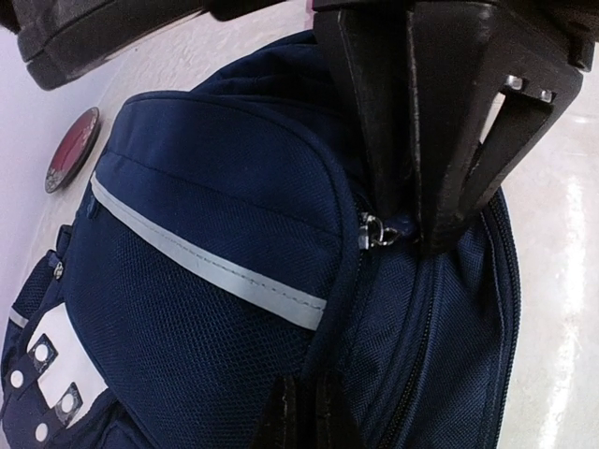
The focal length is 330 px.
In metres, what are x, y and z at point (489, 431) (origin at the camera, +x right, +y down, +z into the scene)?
(0.068, 0.074, 0.089)

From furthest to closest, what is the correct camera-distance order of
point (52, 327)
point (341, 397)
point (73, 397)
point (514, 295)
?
point (52, 327), point (73, 397), point (514, 295), point (341, 397)

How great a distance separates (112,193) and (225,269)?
0.092 metres

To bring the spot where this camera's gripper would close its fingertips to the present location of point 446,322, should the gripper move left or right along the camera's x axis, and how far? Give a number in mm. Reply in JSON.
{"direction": "right", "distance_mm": 54}

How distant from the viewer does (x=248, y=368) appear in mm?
95

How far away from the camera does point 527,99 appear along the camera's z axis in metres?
0.079

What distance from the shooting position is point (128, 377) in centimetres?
12.8

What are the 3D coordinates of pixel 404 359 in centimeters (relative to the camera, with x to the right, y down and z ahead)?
(3.5, 4.5, 10.2)

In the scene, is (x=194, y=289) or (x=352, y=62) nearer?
(x=352, y=62)

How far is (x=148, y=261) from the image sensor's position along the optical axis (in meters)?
0.126

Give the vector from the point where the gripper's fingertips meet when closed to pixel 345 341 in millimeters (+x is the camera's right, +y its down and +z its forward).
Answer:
(12, -16, 0)

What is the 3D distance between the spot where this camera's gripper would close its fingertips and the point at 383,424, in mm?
31

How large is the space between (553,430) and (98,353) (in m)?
0.233

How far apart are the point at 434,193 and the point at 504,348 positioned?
2.69 inches

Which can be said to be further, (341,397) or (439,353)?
(439,353)

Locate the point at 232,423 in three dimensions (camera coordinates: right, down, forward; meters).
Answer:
(-0.022, 0.065, 0.094)

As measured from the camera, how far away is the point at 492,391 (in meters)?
0.093

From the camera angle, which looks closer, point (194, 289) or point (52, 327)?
point (194, 289)

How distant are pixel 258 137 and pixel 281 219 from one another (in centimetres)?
2.9

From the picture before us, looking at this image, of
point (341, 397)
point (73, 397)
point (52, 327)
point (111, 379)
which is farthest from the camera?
point (52, 327)

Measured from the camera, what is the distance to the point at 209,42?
1.227 ft

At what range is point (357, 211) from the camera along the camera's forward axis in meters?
0.097

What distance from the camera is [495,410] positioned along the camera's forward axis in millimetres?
91

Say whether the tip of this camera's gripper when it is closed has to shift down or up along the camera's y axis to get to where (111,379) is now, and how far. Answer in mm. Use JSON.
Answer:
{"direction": "down", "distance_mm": 29}

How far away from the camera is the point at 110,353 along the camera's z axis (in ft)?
0.460
